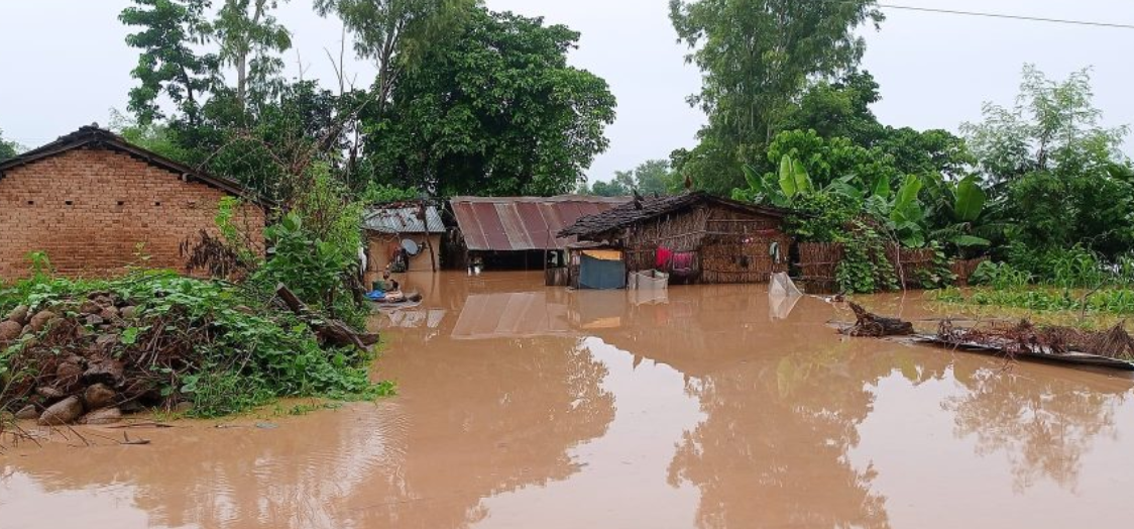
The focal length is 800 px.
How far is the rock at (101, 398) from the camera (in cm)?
705.9
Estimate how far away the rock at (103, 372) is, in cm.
717.2
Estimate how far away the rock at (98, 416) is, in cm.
696.5
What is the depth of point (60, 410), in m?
6.86
